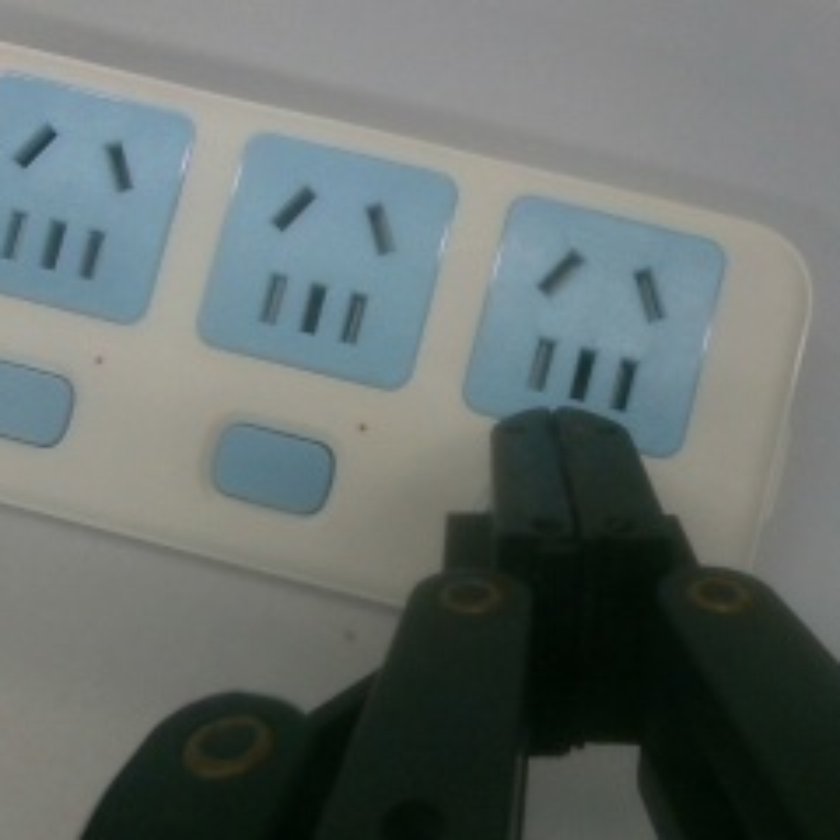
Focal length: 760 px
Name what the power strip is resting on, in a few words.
a plain grey surface
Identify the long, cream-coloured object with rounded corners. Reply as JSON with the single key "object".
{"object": "power strip"}
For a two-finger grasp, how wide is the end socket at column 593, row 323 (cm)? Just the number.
3.4
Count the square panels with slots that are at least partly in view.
three
